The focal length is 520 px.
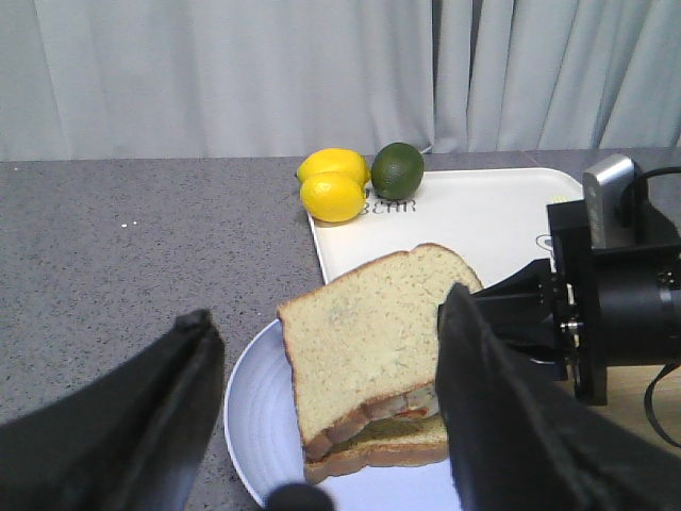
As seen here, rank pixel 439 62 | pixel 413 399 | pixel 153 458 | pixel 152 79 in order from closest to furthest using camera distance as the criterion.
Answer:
1. pixel 153 458
2. pixel 413 399
3. pixel 152 79
4. pixel 439 62

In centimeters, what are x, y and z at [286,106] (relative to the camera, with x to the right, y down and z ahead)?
(-7.7, -17.7, 73.9)

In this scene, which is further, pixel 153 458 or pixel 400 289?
pixel 400 289

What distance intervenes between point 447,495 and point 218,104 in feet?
1.86

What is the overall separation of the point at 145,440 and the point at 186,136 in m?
0.71

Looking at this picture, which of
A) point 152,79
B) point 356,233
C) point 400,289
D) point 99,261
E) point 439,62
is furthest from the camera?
point 439,62

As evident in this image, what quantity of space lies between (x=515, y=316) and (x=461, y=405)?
0.682 ft

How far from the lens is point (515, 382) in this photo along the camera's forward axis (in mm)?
84

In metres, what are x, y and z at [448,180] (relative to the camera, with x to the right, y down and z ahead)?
(0.148, -0.071, 0.722)

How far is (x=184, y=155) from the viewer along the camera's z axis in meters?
0.75

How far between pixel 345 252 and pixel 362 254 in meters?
0.02

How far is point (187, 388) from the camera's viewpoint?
91mm

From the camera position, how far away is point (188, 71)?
0.69 m

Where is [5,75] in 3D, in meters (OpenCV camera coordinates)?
(-0.417, -0.195, 0.653)

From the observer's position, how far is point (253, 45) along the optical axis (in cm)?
68.7

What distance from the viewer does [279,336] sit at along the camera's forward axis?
16.54 inches

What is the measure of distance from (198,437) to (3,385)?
1.256ft

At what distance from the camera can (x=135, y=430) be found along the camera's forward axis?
74mm

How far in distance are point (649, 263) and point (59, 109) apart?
0.69 meters

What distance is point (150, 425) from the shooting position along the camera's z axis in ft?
0.26

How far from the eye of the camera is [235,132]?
29.42 inches

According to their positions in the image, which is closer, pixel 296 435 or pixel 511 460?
pixel 511 460
